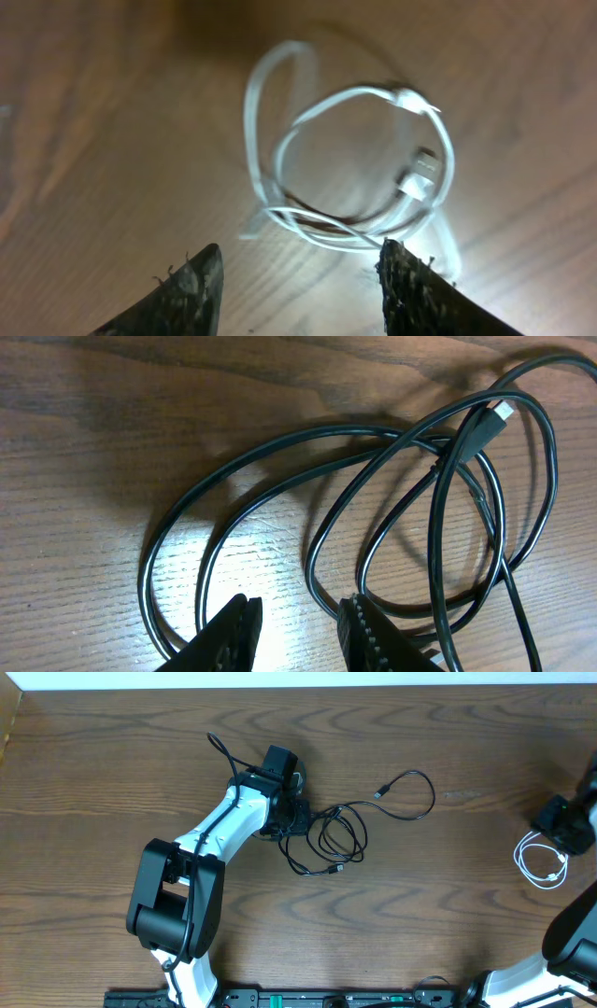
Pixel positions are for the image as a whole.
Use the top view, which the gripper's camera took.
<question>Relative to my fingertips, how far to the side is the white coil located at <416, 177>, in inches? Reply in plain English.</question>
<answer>The sideways correction needed to align the end effector with the white coil located at <416, 177> is 2.9 in right.</answer>
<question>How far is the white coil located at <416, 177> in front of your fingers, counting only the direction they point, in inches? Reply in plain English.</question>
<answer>Along where the gripper points, the separation between its tips and the white coil located at <416, 177> is 3.6 in.</answer>
